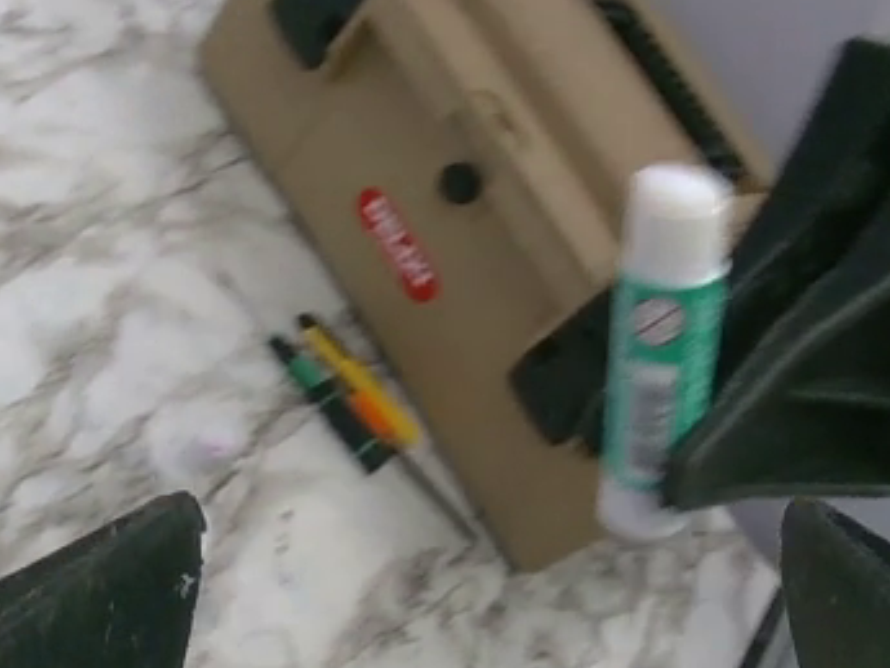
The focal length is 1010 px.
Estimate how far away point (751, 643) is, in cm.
76.2
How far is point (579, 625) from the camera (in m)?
0.638
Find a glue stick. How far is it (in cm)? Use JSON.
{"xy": [672, 266], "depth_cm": 18.8}
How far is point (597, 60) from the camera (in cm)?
56.5
